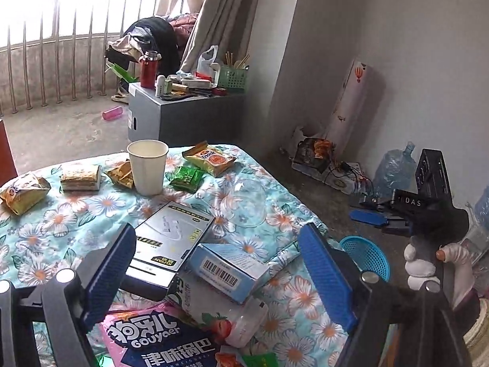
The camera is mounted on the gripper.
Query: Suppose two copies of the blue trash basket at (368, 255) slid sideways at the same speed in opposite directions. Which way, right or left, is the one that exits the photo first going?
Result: Right
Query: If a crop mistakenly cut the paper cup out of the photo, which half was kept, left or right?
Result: Right
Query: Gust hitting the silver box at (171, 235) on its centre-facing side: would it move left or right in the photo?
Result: Left
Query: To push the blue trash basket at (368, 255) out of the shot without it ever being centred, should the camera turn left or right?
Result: Left
